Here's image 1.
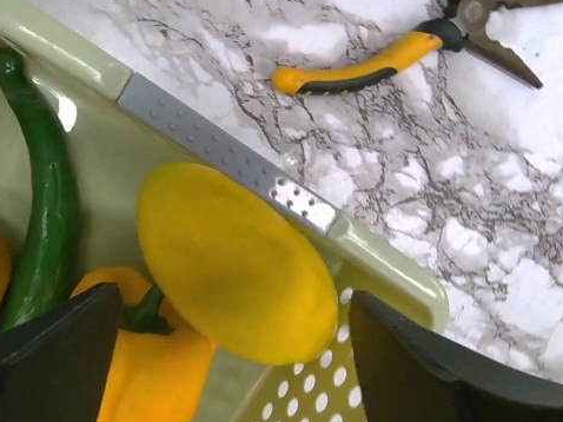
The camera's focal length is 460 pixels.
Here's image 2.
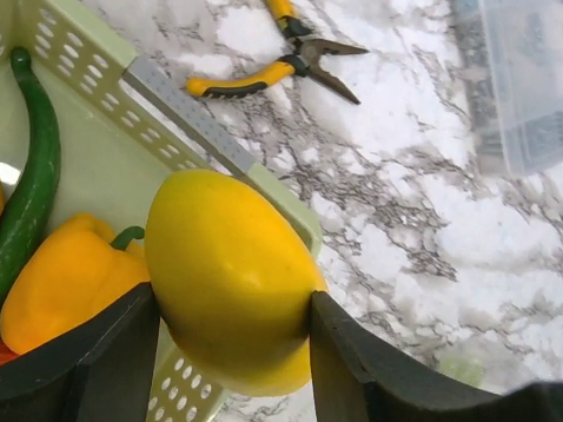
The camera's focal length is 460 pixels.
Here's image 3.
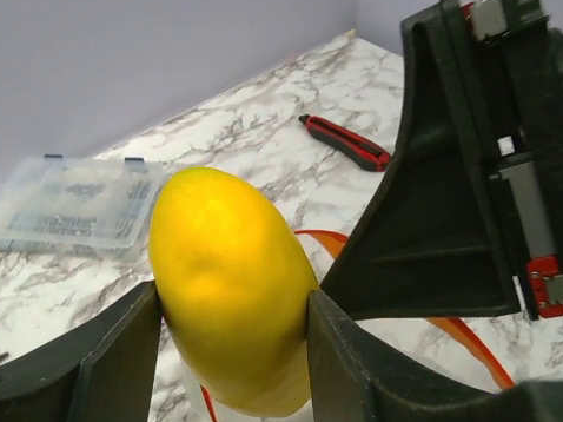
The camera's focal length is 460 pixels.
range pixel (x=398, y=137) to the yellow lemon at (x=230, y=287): 7.7 cm.
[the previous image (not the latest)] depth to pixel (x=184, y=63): 32.1 cm.
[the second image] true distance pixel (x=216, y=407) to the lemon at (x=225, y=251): 15.7 cm.
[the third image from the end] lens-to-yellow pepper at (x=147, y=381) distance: 16.5 cm.
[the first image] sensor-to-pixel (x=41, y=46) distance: 12.6 cm.
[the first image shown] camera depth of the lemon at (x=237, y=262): 15.2 cm.
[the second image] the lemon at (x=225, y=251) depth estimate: 12.0 cm.
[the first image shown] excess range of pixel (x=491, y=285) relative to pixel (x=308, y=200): 13.0 cm.
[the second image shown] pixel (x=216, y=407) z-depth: 24.3 cm.
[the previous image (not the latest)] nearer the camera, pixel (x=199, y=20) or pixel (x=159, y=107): Pixel (x=159, y=107).
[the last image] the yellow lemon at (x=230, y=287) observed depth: 12.8 cm.
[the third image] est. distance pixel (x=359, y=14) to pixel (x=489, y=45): 83.6 cm.
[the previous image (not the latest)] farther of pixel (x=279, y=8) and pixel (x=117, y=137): Pixel (x=279, y=8).
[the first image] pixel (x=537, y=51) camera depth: 26.1 cm.
